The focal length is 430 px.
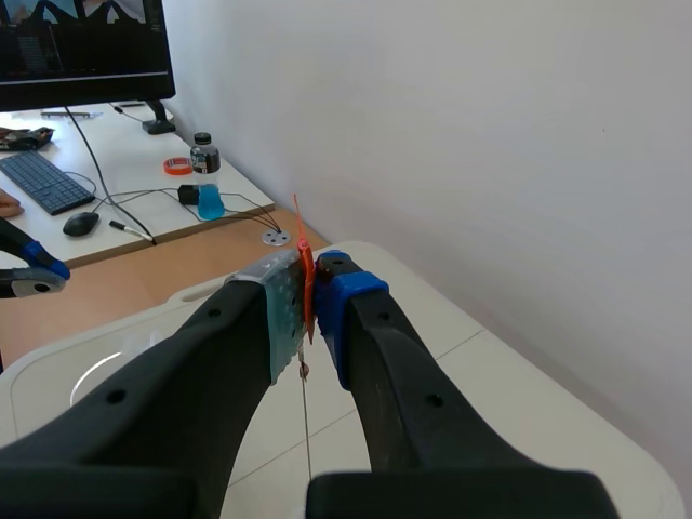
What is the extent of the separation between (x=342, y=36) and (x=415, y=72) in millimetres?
205

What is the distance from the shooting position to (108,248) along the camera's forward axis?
0.973 metres

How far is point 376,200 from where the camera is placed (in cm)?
89.2

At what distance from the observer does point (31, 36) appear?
1094mm

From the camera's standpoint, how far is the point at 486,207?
0.680 m

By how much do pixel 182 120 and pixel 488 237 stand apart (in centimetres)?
142.2

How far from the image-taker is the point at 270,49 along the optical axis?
1.022m

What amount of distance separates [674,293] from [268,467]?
1.655ft

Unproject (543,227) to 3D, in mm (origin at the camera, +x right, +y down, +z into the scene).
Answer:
(277, -43, 613)

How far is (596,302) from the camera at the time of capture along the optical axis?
584 millimetres

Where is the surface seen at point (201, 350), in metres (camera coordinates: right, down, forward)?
(-0.028, 0.017, 0.077)

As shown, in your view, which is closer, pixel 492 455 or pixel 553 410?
pixel 492 455

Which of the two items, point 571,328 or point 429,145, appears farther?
point 429,145

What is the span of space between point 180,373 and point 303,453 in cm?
38.8

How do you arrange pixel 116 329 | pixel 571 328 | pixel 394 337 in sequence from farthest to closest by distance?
1. pixel 571 328
2. pixel 116 329
3. pixel 394 337

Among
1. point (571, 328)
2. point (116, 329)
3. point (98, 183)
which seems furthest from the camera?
point (98, 183)

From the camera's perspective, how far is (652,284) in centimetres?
52.0

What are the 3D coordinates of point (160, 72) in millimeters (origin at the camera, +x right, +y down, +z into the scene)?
(-598, -572, 1302)

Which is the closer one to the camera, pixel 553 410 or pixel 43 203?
pixel 553 410

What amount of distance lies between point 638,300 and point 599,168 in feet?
0.581

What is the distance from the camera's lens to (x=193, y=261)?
38.62 inches

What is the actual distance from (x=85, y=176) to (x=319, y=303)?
4.492 feet

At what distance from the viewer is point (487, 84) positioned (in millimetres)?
612
